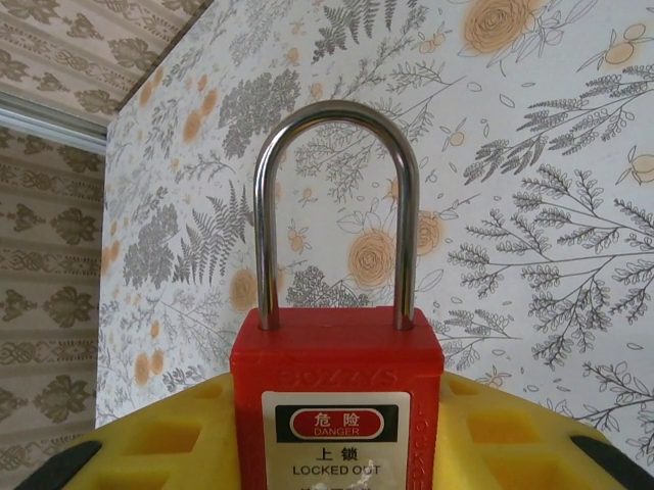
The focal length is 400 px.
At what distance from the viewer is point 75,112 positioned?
2.314ft

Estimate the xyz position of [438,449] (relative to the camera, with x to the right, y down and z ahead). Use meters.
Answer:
(0.022, 0.041, 0.078)

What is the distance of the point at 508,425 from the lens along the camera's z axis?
2.81 inches

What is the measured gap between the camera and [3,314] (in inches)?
22.85

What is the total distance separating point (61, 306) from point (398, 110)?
62.9 cm

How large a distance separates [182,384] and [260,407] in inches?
15.46

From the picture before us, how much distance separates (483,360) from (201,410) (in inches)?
7.40

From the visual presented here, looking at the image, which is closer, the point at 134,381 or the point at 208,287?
the point at 208,287

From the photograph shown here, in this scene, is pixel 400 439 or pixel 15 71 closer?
pixel 400 439

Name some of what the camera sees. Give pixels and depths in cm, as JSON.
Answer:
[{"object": "steel shackle", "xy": [336, 114], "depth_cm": 6.8}, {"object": "red padlock", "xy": [337, 373], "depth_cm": 7.2}]

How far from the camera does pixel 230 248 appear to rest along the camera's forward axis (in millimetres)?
398

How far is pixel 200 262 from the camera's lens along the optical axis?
43.1 cm

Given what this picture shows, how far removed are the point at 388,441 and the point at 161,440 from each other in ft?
0.139

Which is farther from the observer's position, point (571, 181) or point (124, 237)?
point (124, 237)

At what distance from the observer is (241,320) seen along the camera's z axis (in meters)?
0.370

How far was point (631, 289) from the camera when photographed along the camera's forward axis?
0.183 m

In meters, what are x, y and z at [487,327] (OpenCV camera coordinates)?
(0.089, 0.046, 0.223)

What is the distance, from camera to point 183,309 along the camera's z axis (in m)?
0.441
